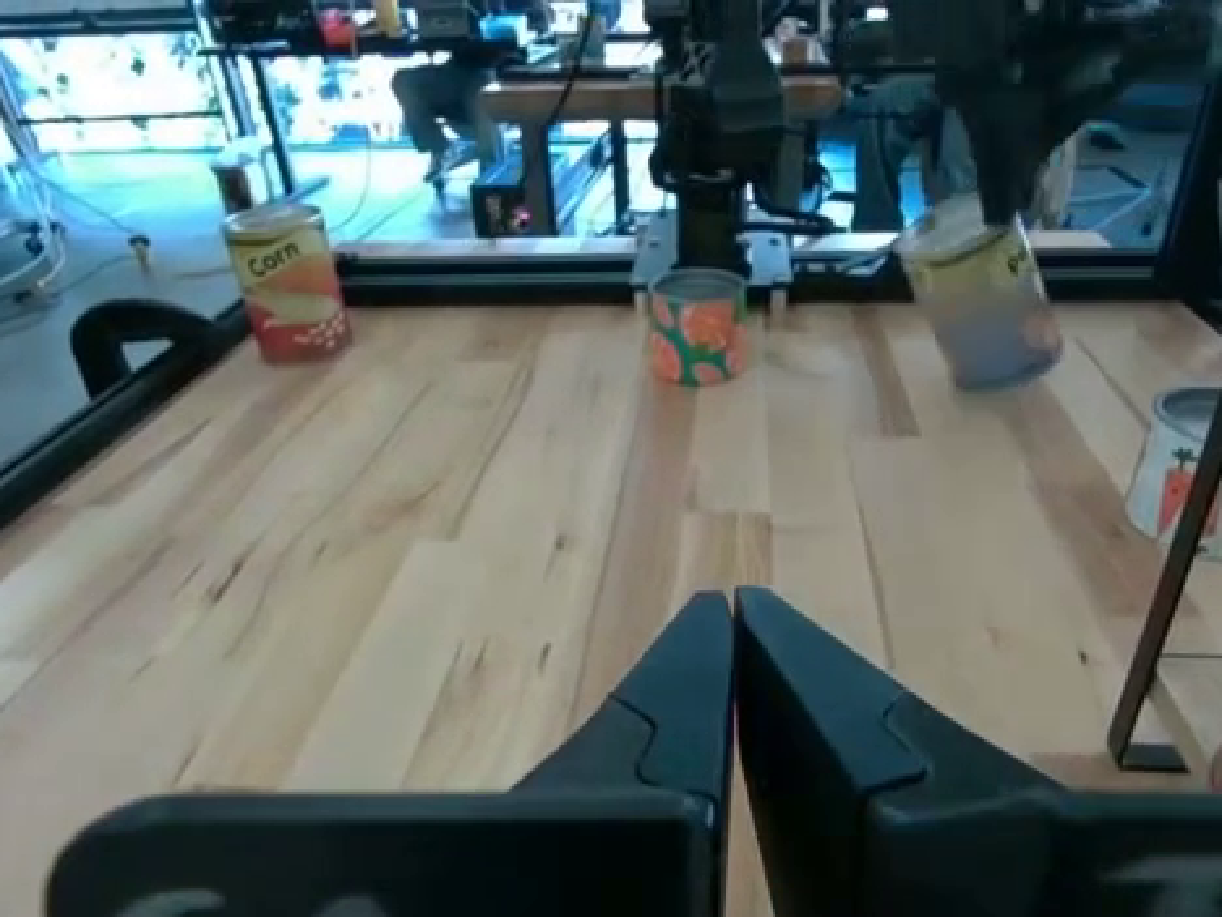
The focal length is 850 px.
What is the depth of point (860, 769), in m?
0.062
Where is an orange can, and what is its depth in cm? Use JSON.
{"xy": [272, 233], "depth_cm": 56.1}
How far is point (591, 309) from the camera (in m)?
0.668
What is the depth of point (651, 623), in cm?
35.9
